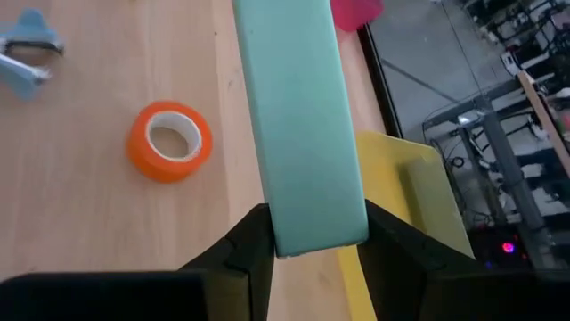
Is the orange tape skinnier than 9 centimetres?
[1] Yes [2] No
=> 1
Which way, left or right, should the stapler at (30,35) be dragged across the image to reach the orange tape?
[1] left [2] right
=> 2
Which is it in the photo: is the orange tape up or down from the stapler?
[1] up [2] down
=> 2
